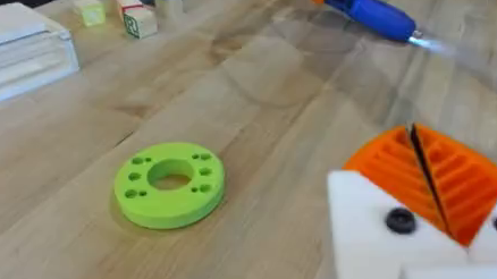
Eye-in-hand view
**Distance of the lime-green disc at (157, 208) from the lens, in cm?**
approx. 32.4 cm

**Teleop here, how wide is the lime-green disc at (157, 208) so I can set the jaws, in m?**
approx. 0.087 m

